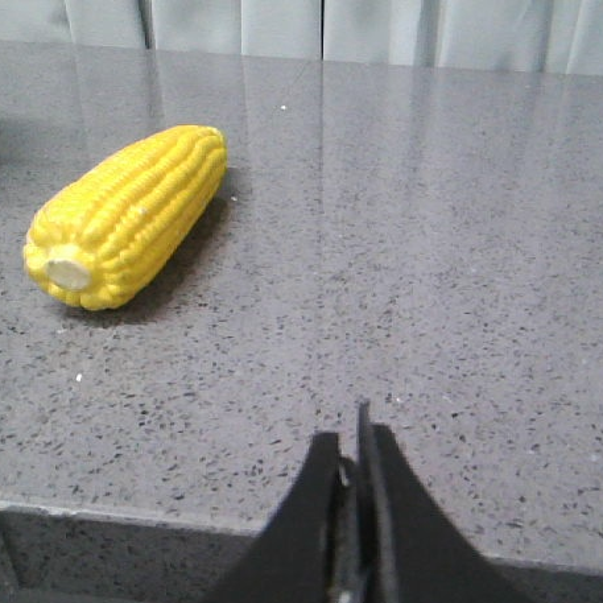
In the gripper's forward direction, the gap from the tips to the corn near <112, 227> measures 5.9 inches.
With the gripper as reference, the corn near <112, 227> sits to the left.
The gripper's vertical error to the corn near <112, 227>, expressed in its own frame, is 0.3 inches up.
